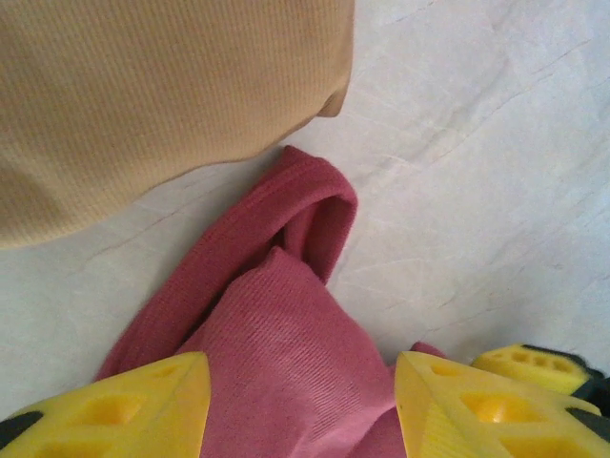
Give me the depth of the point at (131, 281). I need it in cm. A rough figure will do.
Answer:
15 centimetres from the camera.
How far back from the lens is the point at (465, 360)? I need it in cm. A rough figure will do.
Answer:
It's 28 centimetres away.
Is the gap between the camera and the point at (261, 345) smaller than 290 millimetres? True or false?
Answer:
True.
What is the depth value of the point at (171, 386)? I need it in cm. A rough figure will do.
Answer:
The depth is 7 centimetres.
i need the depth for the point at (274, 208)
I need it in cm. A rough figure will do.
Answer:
I'd say 15 centimetres.
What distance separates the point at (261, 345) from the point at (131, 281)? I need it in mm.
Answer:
I'd say 60 millimetres.
